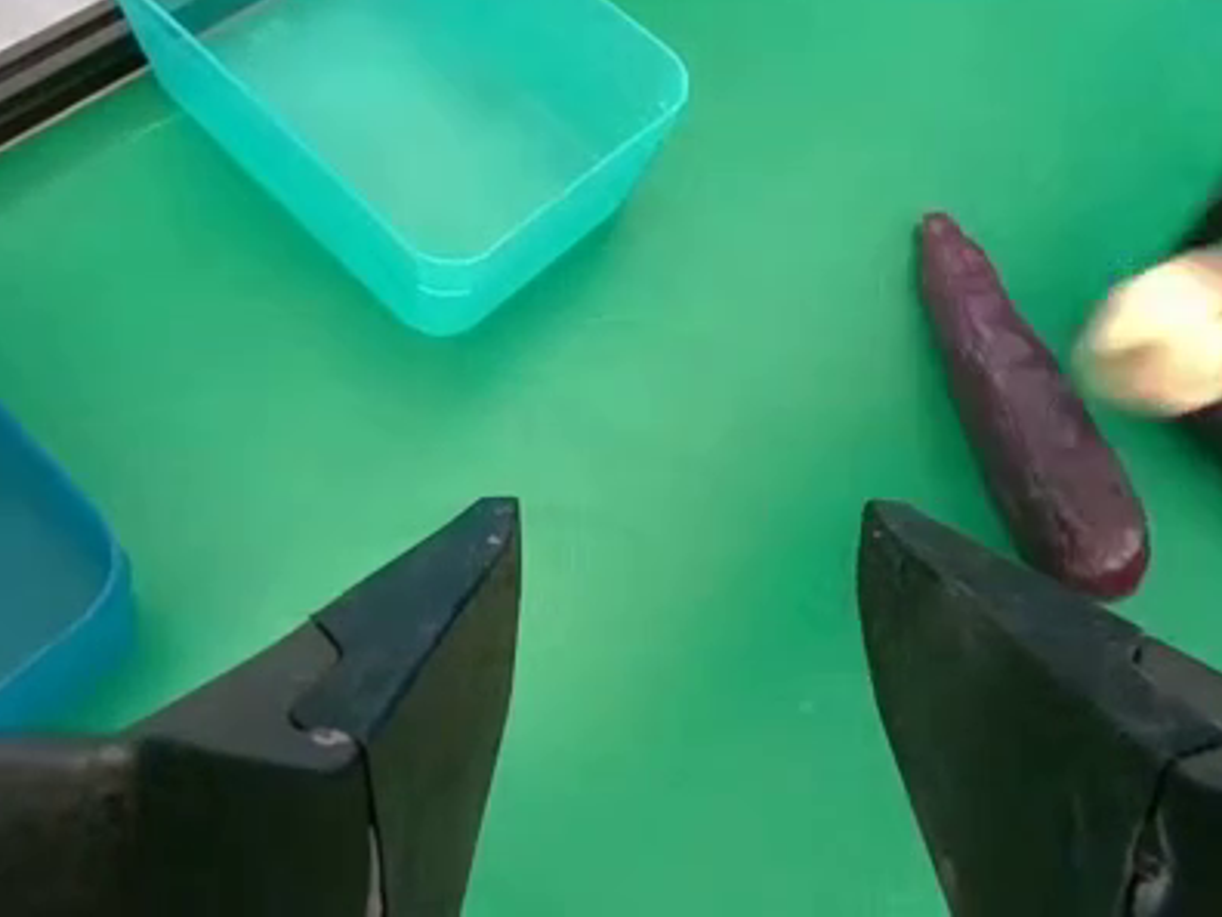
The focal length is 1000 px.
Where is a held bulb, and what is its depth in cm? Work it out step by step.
Location: (1183, 322)
Opposite edges: (1171, 257), (1219, 404)
Apparent size = √((1219 - 1171)² + (404 - 257)²) = 155 px
True size ≈ 4.3 cm
Depth = focal length × true size / apparent size = 1000 × 4.3 / 155 = 27.7 cm
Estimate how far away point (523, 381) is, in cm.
35.5
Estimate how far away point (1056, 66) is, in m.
0.482
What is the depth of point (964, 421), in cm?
37.6
